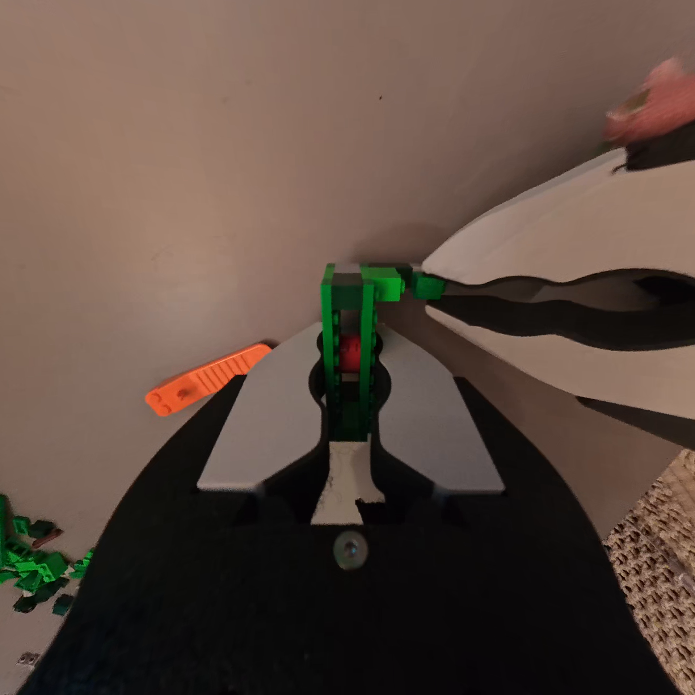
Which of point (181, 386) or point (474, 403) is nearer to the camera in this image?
point (474, 403)

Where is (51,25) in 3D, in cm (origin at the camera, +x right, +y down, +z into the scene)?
(-10.1, -11.0, 10.0)

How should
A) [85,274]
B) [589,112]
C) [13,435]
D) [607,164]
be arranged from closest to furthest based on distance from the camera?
[607,164]
[589,112]
[85,274]
[13,435]

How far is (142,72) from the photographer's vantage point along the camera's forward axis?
105mm

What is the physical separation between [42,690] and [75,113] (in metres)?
0.164

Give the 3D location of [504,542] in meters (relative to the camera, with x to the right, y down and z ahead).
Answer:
(0.029, 0.036, 0.054)

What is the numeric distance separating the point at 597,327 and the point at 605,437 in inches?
5.35

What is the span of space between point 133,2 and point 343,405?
0.513 ft

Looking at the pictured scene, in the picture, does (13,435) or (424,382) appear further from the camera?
(13,435)

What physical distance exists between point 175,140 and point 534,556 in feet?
0.548

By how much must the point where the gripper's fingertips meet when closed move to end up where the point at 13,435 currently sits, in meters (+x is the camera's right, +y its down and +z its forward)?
(-0.203, 0.062, 0.033)

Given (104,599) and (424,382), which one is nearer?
(104,599)

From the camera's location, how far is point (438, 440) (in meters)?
0.074

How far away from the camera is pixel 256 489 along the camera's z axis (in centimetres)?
6.3

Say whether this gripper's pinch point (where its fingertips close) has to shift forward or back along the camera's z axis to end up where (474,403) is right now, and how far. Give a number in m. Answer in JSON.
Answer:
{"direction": "back", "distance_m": 0.059}

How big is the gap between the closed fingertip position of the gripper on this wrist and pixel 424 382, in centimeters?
6.0

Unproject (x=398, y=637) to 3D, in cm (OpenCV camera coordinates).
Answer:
(0.7, 4.0, 4.1)

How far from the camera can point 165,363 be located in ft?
0.510

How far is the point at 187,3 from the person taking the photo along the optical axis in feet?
0.320

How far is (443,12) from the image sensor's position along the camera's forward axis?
97 millimetres

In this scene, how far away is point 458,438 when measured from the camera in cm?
7.4

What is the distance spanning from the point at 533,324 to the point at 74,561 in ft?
1.160

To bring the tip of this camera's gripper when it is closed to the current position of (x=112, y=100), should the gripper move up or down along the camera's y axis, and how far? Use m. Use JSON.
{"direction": "up", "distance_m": 0.083}

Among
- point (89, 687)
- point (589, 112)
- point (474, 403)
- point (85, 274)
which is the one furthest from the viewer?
point (85, 274)

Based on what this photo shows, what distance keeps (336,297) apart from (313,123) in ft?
0.241

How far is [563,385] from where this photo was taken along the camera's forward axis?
0.301ft

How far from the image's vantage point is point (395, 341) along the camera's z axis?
0.112 metres
